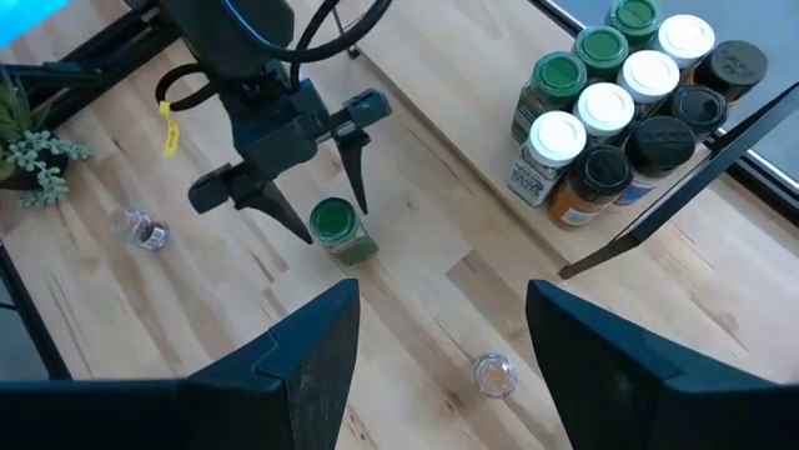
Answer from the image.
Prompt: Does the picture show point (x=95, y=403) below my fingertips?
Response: yes

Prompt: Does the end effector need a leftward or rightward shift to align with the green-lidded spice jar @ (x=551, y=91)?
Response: right

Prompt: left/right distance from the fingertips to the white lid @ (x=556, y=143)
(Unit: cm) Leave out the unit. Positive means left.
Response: -11

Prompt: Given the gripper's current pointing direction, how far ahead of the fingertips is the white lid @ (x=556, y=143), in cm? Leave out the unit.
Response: 23

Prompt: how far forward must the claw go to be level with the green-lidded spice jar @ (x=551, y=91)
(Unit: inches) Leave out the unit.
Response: 10

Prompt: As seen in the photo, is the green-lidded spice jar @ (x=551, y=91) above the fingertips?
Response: yes

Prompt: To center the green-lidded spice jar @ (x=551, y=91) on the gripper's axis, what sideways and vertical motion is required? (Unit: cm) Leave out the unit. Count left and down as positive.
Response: (-11, -4)

